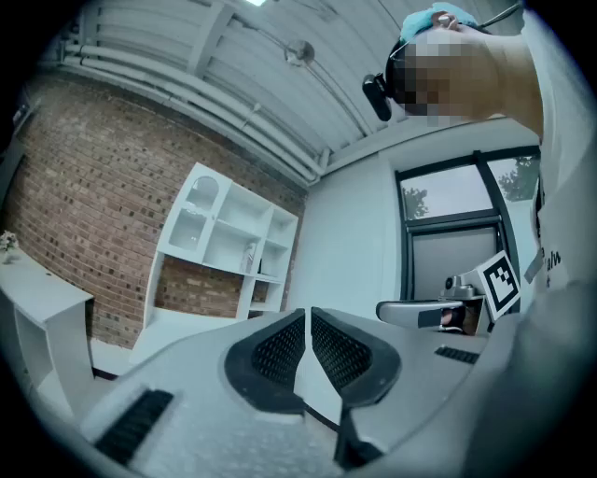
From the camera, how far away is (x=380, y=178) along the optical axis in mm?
1213

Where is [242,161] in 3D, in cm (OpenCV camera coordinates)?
(-63.0, -83.9, 134.0)

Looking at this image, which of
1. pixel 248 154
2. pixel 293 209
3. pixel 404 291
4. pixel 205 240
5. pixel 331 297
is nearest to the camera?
pixel 205 240

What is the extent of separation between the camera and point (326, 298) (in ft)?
3.946

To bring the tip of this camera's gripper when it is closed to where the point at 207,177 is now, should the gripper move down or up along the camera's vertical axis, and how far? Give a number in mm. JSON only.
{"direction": "up", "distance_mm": 483}

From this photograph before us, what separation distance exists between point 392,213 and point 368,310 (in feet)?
2.510

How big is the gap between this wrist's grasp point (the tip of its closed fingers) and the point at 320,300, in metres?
1.246

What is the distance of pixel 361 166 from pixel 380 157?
0.240 meters

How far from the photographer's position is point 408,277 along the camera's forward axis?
95.9 cm

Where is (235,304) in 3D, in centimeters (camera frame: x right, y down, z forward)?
(-61.6, 61.1, 117.8)

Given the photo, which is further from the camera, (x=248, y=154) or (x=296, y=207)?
(x=296, y=207)

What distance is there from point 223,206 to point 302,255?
96.8 cm

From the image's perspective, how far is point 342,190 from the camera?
1.517 meters

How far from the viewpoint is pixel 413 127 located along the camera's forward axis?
2.932ft

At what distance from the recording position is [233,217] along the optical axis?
1.186m

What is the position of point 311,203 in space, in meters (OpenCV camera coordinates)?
(0.123, -0.484, 1.851)

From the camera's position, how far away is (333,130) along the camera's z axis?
1349 millimetres

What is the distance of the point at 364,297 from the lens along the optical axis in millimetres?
976

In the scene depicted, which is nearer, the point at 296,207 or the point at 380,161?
the point at 380,161

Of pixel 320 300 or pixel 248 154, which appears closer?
pixel 320 300

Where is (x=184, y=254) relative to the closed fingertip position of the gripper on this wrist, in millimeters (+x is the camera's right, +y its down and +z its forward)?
(-722, 39, 603)

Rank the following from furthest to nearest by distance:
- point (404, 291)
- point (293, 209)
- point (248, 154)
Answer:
point (293, 209)
point (248, 154)
point (404, 291)

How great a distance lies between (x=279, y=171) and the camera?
166.8 cm

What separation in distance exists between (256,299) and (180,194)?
1078mm

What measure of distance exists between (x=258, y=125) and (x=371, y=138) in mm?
1153

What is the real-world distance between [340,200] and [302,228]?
0.576 m

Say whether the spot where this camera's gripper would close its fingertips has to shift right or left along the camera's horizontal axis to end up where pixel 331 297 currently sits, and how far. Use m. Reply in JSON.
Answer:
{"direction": "right", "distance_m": 0.251}
